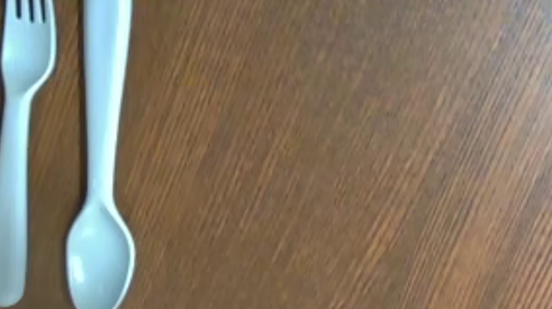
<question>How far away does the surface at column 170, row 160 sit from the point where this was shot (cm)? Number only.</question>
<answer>29.1</answer>
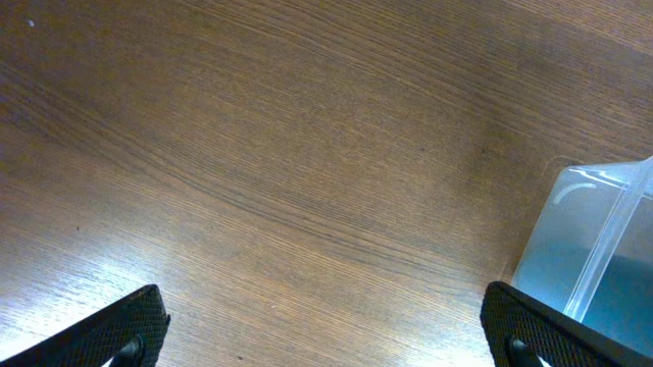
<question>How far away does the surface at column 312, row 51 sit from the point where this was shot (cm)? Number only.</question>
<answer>30.5</answer>
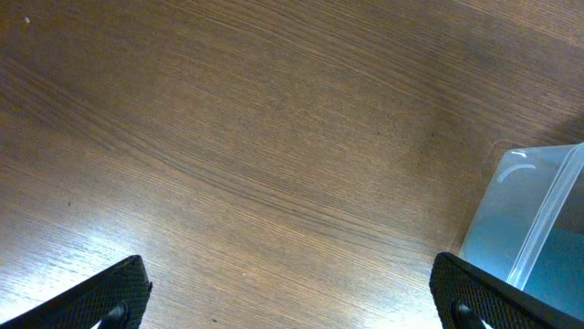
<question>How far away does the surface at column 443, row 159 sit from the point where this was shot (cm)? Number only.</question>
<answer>30.9</answer>
